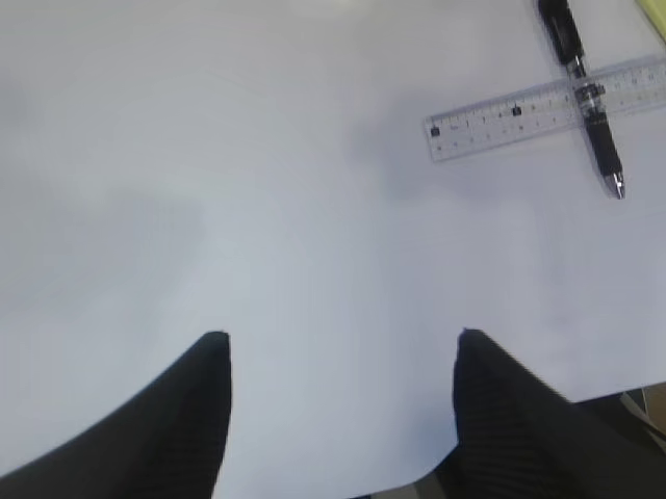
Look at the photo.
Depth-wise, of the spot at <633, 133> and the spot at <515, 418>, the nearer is the spot at <515, 418>.
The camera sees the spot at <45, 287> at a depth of 31 centimetres.
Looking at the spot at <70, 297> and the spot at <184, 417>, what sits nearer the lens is the spot at <184, 417>.
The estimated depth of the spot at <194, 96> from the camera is 31 centimetres.
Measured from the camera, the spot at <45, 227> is 31 centimetres away.
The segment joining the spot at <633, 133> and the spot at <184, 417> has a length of 33 centimetres.
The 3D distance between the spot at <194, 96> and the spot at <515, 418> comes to 28 centimetres.
